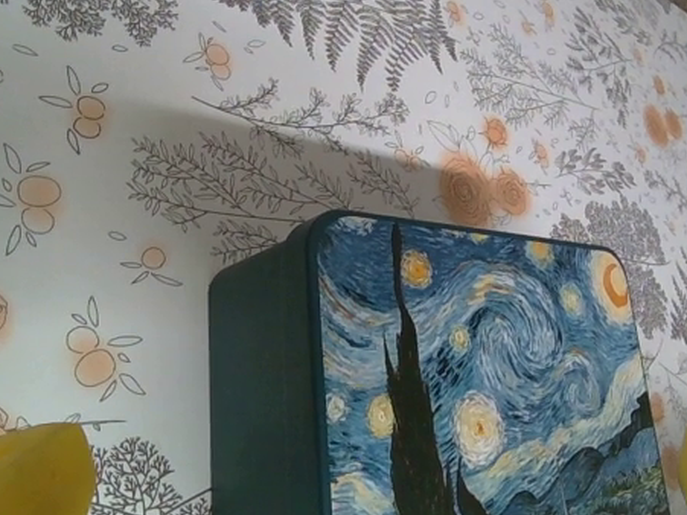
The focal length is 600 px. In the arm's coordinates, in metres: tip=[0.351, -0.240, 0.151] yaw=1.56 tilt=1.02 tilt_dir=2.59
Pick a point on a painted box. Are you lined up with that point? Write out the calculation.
Painted box: pixel (431, 403)
Going straight down, the gripper lands at: (118, 455)
Error right in the picture ≈ 0.068 m
Error up in the picture ≈ 0.014 m
Picture right, in the arm's axes = (cos(yaw), sin(yaw)) = (cos(1.56), sin(1.56)) = (0.011, 1.000)
Picture up, in the arm's axes = (-sin(yaw), cos(yaw)) = (-1.000, 0.011)
Move = error right * picture right + error up * picture up = 0.068 * (0.011, 1.000) + 0.014 * (-1.000, 0.011) = (-0.013, 0.068) m
Goal = tip + move = (0.351, -0.240) + (-0.013, 0.068) = (0.338, -0.172) m
Distance to move = sqrt((-0.013)^2 + 0.068^2) = 0.069 m
Lined up (within 0.02 m)? 0.069 >= 0.02, so no
